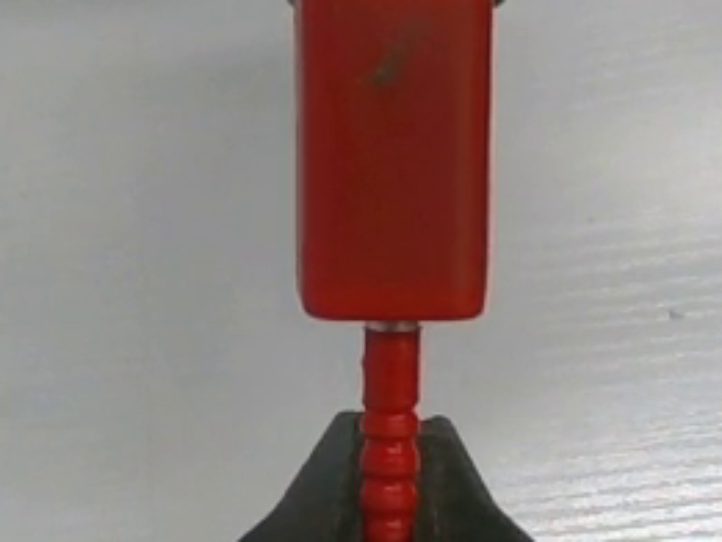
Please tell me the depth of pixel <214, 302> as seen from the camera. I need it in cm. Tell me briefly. The distance from the camera to pixel <214, 302> is 26 cm.
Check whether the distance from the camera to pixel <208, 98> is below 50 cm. Yes
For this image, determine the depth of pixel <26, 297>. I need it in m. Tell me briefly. Pixel <26, 297> is at a depth of 0.26 m.
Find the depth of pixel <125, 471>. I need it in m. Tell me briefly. The estimated depth of pixel <125, 471> from the camera is 0.25 m.
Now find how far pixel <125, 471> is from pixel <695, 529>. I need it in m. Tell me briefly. The distance from pixel <695, 529> to pixel <125, 471> is 0.13 m.
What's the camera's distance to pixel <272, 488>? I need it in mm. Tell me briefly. Along the camera's viewing axis, pixel <272, 488> is 241 mm out.
